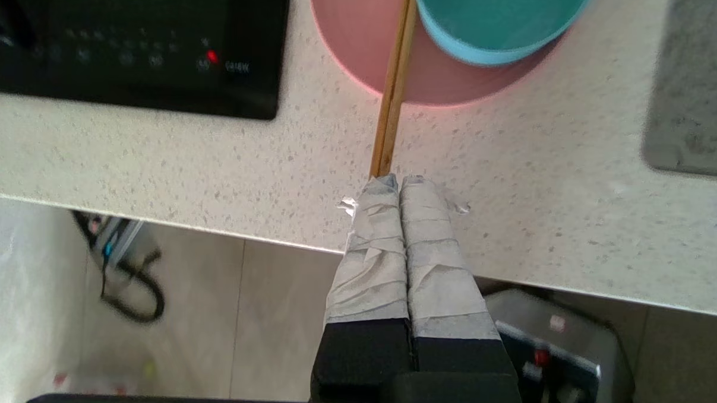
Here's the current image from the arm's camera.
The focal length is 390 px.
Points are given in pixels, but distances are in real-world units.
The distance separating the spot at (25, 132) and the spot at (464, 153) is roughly 42.9 centimeters.
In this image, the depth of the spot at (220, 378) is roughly 123.0 centimeters.
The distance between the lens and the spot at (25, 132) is 38.7 centimeters.
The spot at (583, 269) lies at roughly 30.2 centimeters from the camera.
